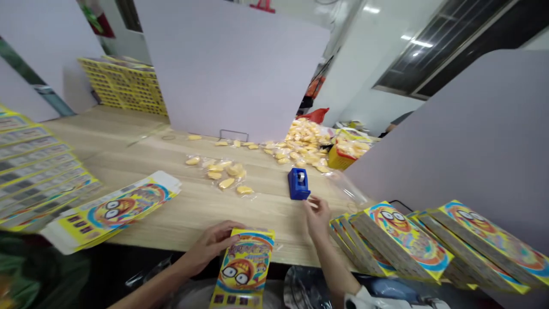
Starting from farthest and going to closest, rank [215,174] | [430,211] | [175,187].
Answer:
[215,174] > [175,187] > [430,211]

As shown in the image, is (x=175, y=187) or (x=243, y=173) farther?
(x=243, y=173)

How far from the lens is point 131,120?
2.380 ft

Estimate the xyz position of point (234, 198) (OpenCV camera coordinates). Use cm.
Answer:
(-12.5, 19.0, 44.3)

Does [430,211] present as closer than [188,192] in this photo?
Yes

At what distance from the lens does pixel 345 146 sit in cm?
62.5

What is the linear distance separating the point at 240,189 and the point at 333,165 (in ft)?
1.603

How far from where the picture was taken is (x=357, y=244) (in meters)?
0.344

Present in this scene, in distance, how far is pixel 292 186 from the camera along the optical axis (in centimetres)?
50.5

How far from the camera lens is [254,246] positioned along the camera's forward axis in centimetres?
30.2

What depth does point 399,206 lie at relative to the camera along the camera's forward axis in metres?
0.488

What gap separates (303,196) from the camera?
1.510 feet

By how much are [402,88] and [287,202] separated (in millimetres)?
2740

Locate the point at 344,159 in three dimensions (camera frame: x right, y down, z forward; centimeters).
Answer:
(33.9, 3.3, 63.3)

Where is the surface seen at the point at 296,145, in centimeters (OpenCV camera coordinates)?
(13.3, -6.8, 75.9)

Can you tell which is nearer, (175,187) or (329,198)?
(175,187)

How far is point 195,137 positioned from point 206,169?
31.8 centimetres

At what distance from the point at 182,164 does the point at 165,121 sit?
49.6 cm

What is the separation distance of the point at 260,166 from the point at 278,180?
113 millimetres

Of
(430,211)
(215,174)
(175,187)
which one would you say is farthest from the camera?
(215,174)

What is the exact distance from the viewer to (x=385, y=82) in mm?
1812

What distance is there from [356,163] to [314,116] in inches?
33.21

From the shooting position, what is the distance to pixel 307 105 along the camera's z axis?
1667 millimetres
